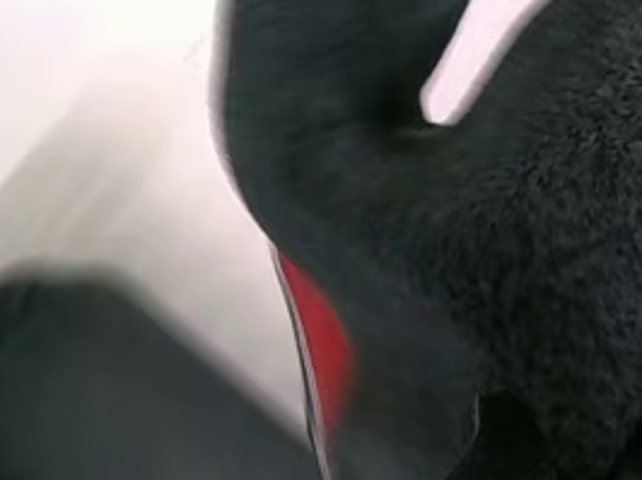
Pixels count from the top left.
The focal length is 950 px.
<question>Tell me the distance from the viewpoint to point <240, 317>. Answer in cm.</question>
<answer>42.0 cm</answer>
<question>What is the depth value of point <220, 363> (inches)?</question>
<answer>16.6 in</answer>
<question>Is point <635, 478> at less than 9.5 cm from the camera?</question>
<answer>yes</answer>
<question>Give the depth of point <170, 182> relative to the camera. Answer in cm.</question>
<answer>42.2 cm</answer>
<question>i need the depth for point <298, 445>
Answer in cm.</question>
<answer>41.6 cm</answer>
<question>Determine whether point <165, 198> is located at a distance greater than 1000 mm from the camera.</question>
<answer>no</answer>
